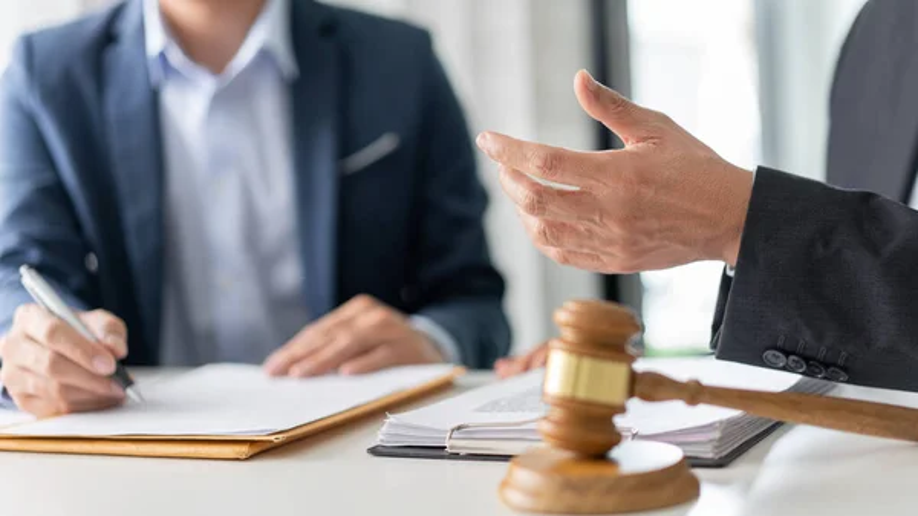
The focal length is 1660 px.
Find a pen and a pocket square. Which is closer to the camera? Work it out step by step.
Pen: at (72, 320), depth ≈ 119.8 cm
Pocket square: at (371, 153), depth ≈ 171.7 cm
Comparison: 119.8 < 171.7
Closer: pen
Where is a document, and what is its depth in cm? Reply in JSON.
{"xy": [640, 420], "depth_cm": 102.5}
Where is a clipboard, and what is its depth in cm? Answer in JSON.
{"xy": [493, 457], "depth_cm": 99.4}
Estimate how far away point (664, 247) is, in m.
1.056
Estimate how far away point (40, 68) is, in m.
1.685
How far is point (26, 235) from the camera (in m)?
1.587
